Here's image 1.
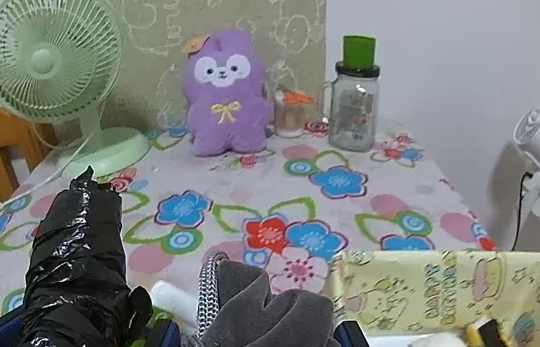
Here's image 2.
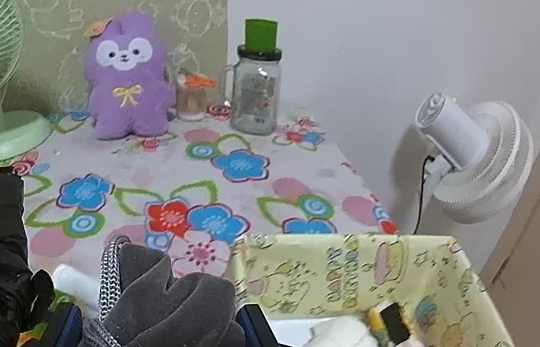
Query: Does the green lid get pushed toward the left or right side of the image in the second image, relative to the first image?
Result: Left
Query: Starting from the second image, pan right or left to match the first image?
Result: Left
